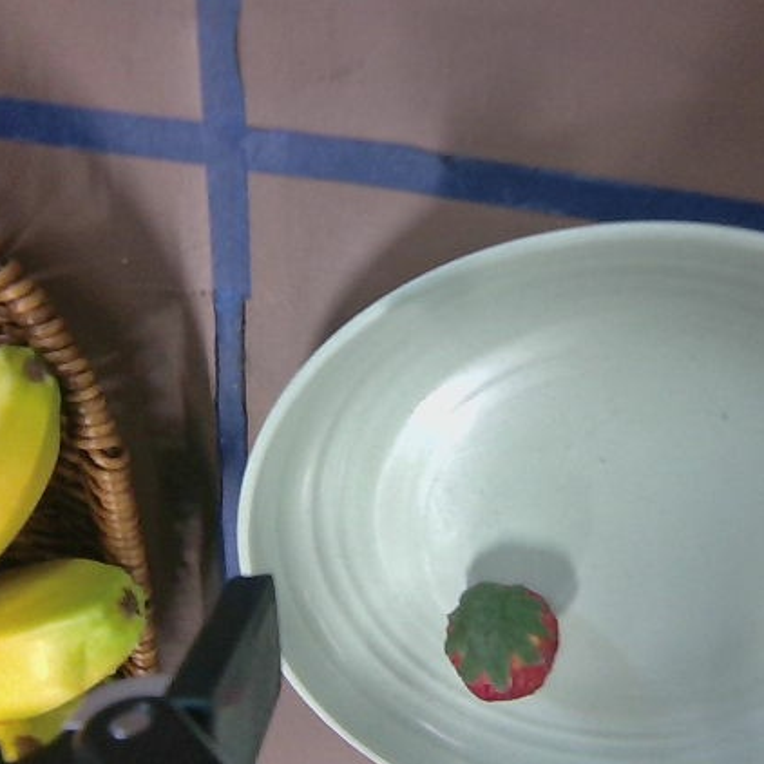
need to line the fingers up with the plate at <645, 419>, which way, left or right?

Right, as far as I can tell.

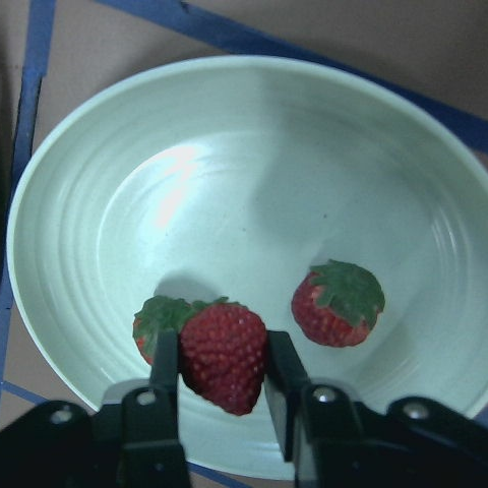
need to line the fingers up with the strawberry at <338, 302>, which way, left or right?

Right, as far as I can tell.

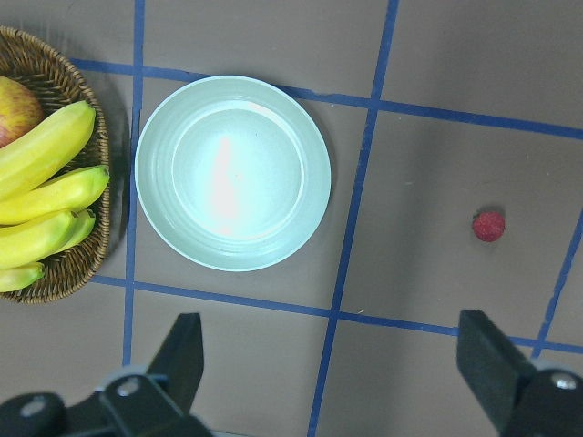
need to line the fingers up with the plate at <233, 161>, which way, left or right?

Left, as far as I can tell.

